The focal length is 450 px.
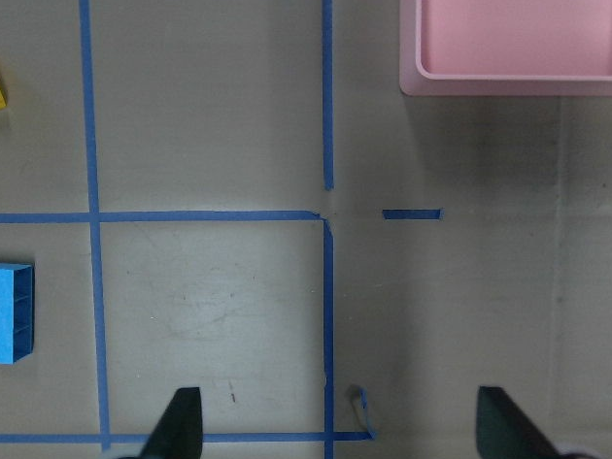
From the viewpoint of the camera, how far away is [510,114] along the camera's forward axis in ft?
1.488

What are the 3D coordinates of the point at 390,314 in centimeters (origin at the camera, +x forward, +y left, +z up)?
(48.4, -9.0, -9.1)

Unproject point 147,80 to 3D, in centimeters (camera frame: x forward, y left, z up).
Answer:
(45.4, 15.8, 14.9)

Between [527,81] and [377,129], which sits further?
[377,129]

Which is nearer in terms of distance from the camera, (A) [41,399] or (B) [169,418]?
(B) [169,418]

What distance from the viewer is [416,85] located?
1.327 ft

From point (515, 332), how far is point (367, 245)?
0.611ft

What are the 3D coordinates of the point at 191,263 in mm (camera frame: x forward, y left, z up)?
(477, 119, -36)

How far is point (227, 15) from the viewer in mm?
445

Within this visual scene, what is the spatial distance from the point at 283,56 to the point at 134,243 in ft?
0.798

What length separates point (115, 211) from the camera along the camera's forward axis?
18.57 inches

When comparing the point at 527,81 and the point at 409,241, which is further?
the point at 409,241

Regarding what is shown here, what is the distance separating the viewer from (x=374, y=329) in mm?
486

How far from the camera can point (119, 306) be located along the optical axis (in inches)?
19.04

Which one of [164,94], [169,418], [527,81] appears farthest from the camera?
[164,94]

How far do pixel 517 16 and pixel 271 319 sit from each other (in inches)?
15.42

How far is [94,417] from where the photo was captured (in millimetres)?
498

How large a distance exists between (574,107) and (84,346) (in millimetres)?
567

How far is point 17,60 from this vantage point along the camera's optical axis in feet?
1.483

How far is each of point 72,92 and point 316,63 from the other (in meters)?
0.245

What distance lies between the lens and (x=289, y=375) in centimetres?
49.2

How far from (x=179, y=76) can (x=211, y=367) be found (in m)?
0.304

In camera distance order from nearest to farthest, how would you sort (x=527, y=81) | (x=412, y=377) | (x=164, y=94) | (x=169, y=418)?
(x=169, y=418) → (x=527, y=81) → (x=164, y=94) → (x=412, y=377)
